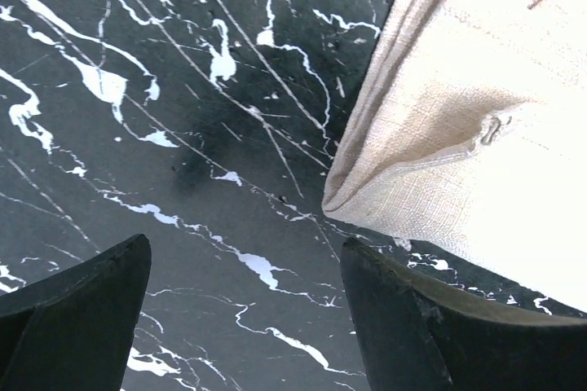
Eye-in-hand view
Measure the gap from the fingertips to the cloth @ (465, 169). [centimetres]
9.1 cm.
